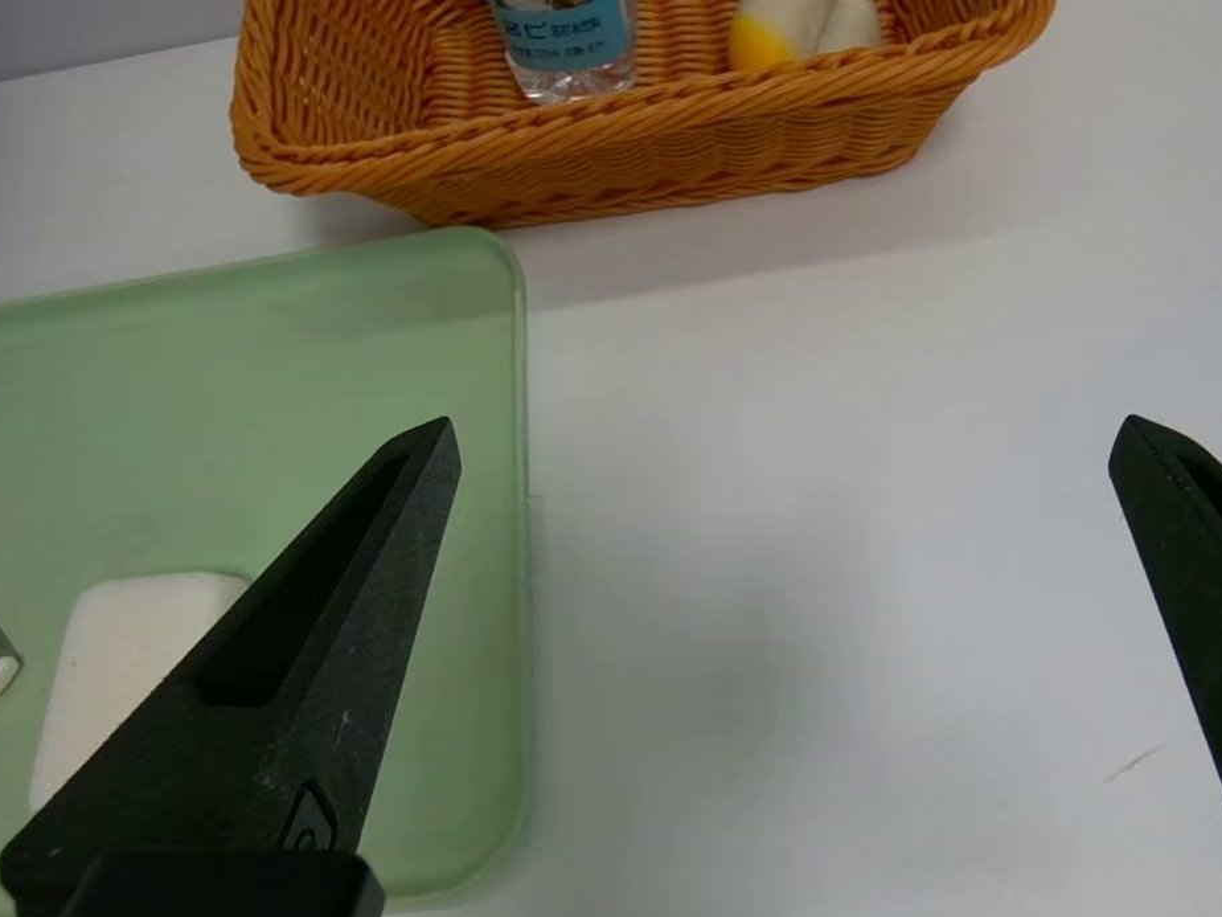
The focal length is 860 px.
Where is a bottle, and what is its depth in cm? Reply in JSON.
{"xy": [579, 70], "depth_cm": 37.4}
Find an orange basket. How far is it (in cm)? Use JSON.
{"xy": [380, 110], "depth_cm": 38.4}
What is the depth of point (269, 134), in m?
0.309
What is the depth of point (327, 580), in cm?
9.0
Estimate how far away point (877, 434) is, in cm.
32.7
